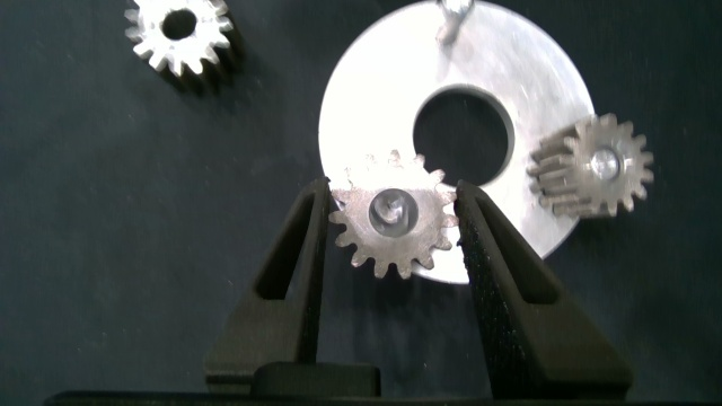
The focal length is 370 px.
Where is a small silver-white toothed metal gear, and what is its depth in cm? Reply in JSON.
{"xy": [392, 203], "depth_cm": 11.8}
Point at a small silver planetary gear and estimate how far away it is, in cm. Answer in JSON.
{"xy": [184, 33], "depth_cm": 15.7}
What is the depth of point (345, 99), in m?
0.17
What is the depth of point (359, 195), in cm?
11.4
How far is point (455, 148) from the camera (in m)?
0.18
